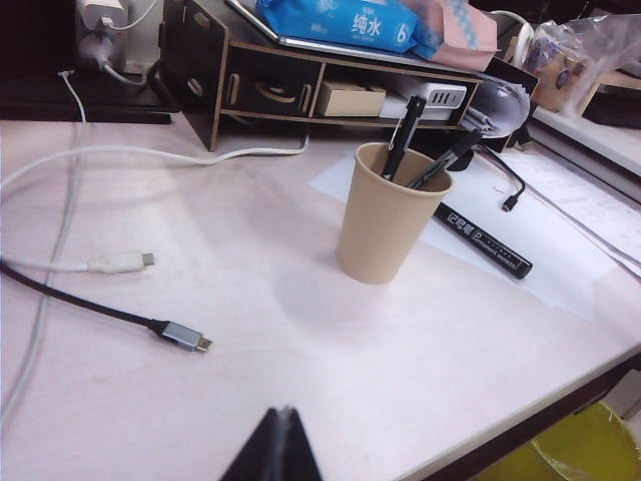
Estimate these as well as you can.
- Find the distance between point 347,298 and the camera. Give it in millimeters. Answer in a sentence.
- The depth is 337 millimetres.
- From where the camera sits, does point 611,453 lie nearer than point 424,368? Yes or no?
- no
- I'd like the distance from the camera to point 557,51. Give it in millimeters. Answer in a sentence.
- It's roughly 766 millimetres from the lens.
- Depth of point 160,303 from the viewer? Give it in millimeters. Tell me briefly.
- Estimated at 285 millimetres.
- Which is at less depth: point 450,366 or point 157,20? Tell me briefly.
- Point 450,366.
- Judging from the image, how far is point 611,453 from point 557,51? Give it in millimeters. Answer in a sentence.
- They're about 711 millimetres apart.
